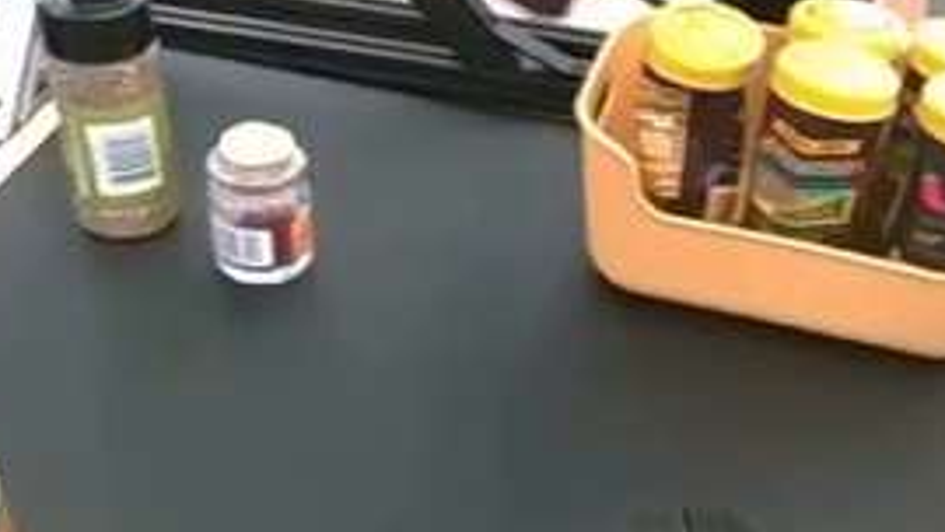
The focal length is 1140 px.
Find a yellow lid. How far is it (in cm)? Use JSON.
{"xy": [705, 40], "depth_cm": 47.5}
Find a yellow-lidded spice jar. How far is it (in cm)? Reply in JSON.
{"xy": [831, 92], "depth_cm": 44.0}
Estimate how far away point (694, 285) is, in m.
0.482
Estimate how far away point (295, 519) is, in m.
0.389
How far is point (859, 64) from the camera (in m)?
0.448
